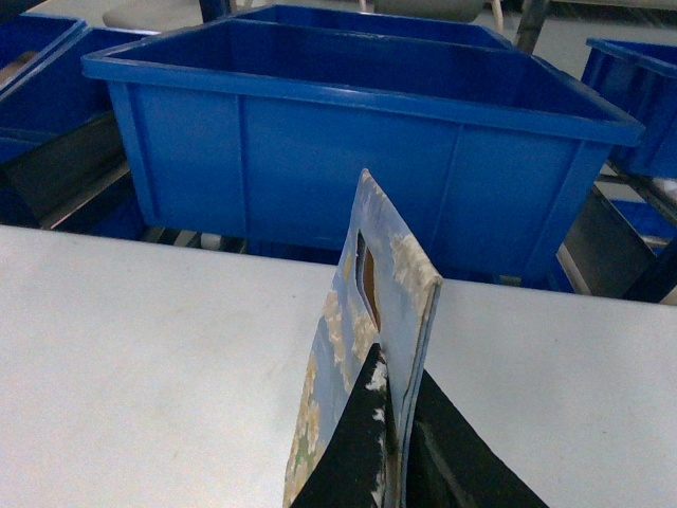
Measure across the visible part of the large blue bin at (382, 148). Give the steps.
True span ≈ 43.2 cm
Opposite edges: (116, 114), (594, 175)
Span in the image = √((594 - 116)² + (175 - 114)²) = 482 px
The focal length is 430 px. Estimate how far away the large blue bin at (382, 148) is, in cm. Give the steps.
Depth = focal length · true span / span in the image = 430 · 43.2 / 482 = 38.5 cm
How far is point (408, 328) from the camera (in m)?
0.080
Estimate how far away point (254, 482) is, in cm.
25.0
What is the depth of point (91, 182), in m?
0.556
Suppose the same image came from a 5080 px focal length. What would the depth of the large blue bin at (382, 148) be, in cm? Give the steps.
Depth = focal length · true span / span in the image = 5080 · 43.2 / 482 = 455.3 cm
